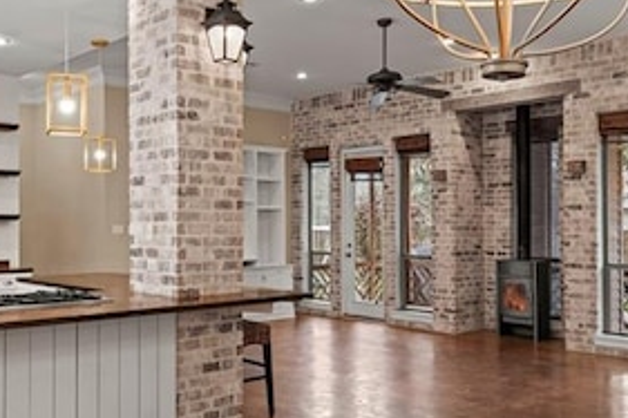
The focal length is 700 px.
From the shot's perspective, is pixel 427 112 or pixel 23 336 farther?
pixel 427 112

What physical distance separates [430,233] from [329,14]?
3.86m

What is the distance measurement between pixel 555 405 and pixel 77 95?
398 centimetres

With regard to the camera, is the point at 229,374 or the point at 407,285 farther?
the point at 407,285

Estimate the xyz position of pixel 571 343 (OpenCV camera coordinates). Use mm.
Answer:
(2491, 1337, 7680)

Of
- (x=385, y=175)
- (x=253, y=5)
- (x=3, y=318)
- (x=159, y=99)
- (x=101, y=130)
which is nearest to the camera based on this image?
(x=3, y=318)

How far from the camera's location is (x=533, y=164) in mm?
8767

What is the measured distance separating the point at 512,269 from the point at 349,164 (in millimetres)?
2551

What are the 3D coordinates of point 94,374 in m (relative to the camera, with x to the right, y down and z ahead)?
(-1.18, 0.89, 3.64)

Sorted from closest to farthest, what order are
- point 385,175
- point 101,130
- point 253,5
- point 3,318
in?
point 3,318 → point 253,5 → point 101,130 → point 385,175

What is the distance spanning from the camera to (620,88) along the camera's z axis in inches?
291

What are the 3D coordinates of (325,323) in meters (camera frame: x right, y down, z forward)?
(0.09, 1.47, 9.29)

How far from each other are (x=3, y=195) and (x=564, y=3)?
538 centimetres

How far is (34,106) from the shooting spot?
320 inches

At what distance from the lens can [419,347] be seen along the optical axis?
767cm

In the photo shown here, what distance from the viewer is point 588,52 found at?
24.7 feet

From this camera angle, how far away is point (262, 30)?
6433mm

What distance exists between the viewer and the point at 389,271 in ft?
30.6

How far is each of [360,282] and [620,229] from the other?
3.32m

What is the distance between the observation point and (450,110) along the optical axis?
8588mm

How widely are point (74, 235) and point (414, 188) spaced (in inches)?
169

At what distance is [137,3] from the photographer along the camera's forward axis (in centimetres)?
436
